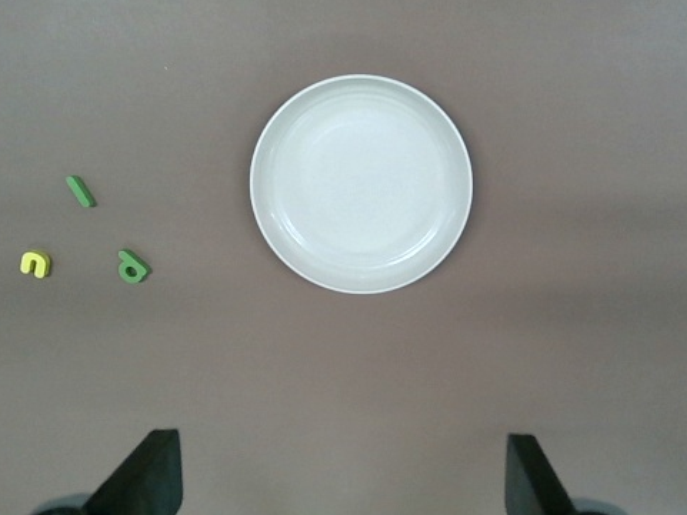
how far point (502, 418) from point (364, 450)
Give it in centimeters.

15.3

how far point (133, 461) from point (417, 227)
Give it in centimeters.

41.1

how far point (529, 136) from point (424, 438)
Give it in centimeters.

33.5

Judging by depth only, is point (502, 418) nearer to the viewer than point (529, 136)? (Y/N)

N

